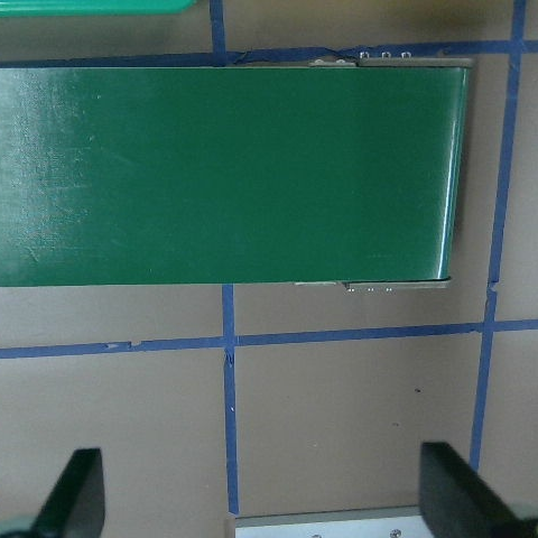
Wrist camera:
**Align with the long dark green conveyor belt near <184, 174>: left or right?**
The answer is left.

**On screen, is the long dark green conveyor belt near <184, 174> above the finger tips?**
Yes.

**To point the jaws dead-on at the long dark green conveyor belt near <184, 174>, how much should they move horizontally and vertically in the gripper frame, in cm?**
Shift 3.7 cm left and 10.0 cm up.

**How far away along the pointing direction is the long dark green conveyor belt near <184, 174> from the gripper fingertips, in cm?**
Around 21.4 cm to go.

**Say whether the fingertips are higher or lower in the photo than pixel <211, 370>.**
The fingertips are lower in the photo.

